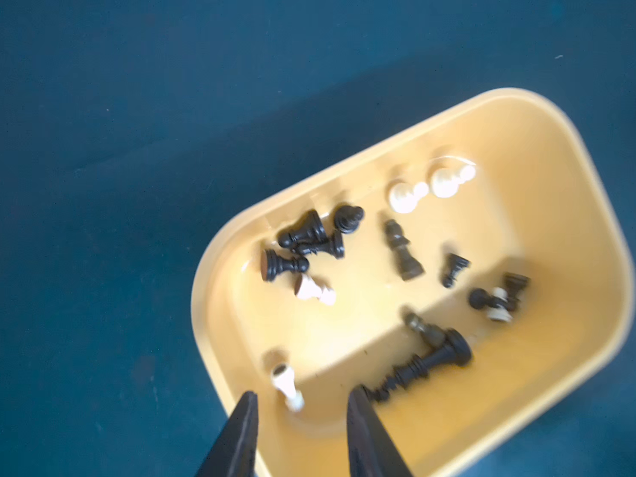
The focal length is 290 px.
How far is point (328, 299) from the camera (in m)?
0.203
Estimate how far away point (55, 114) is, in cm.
18.8
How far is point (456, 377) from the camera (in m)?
0.199
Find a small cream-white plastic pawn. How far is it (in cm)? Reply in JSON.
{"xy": [404, 193], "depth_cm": 21.0}
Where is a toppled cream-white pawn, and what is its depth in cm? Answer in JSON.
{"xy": [307, 290], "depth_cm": 19.7}
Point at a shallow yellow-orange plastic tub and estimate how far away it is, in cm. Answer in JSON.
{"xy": [529, 220], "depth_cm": 20.8}
